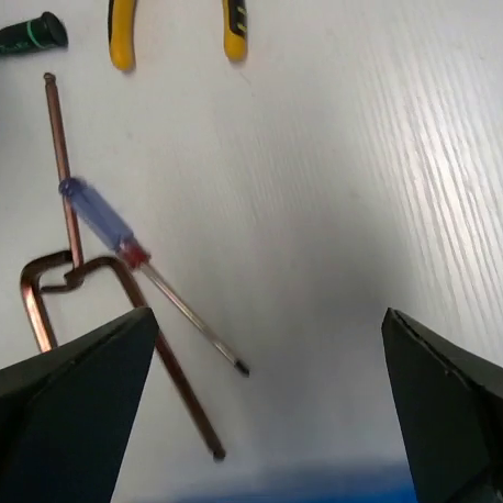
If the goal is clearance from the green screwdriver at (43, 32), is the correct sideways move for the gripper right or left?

right

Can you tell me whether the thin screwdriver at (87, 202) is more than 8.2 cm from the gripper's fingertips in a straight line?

Yes

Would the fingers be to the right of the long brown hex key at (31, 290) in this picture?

Yes

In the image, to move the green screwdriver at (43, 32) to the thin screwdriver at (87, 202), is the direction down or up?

down

